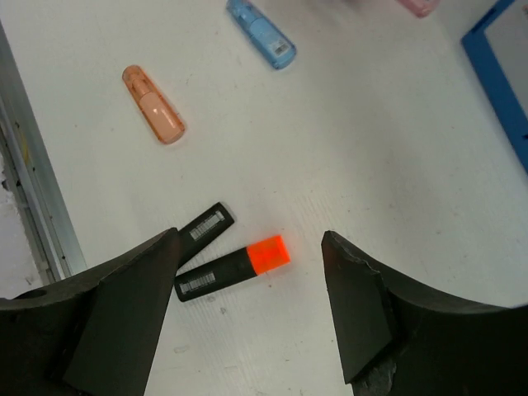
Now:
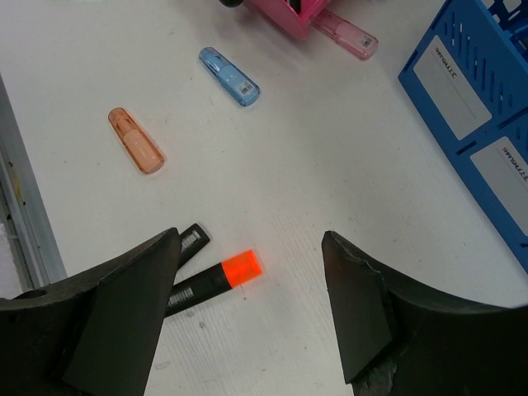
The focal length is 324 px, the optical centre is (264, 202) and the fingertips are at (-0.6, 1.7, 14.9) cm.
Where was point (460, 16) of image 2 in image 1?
out of view
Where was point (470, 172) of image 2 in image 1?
out of view
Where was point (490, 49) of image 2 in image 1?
out of view
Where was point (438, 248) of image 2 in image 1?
[487, 244]
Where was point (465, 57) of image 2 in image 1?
out of view
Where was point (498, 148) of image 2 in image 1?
out of view
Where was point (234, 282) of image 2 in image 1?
[259, 268]
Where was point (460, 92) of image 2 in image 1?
out of view
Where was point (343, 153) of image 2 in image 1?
[388, 129]
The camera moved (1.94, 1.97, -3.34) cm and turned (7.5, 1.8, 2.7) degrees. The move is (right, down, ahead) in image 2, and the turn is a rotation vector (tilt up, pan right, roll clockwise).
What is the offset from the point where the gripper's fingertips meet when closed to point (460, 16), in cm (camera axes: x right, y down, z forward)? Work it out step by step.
In image 1: out of view, so can't triangulate
Estimated depth ≈ 24.5 cm
Right of the camera ≈ 15.1 cm
Down from the camera ≈ -14.3 cm
Offset = (right, down, depth) − fingertips = (15.1, -14.3, 24.5) − (-0.6, 1.7, 14.9) = (15.7, -16.0, 9.6) cm
Would closing now pinch that exact spot? no
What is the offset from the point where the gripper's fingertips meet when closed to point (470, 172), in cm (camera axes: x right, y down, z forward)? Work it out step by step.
In image 1: out of view, so can't triangulate
Estimated depth ≈ 31.2 cm
Right of the camera ≈ 20.1 cm
Down from the camera ≈ -2.9 cm
Offset = (right, down, depth) − fingertips = (20.1, -2.9, 31.2) − (-0.6, 1.7, 14.9) = (20.7, -4.6, 16.3) cm
Would closing now pinch that exact spot? no
